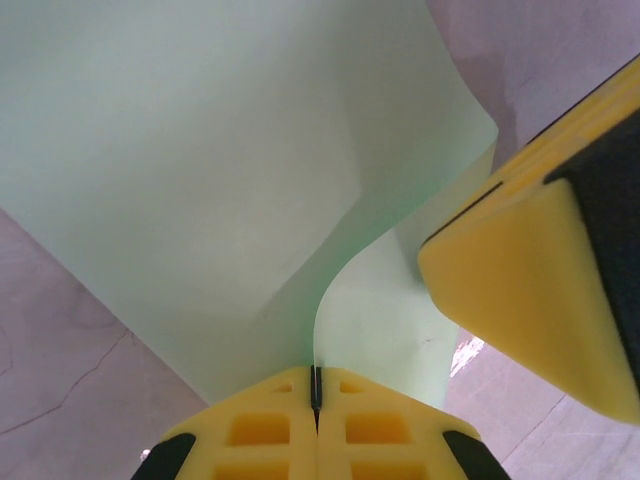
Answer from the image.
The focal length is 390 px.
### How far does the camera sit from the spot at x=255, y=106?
That's 83 millimetres.

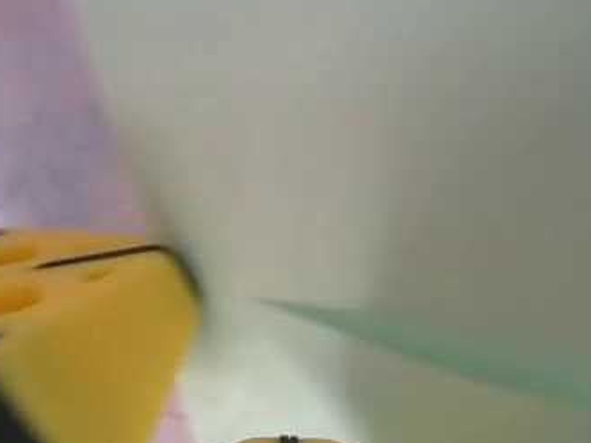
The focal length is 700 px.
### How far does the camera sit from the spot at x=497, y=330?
That's 82 millimetres.

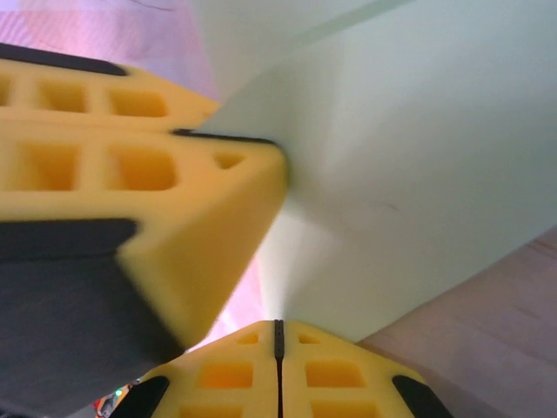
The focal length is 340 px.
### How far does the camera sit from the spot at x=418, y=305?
That's 64 millimetres.

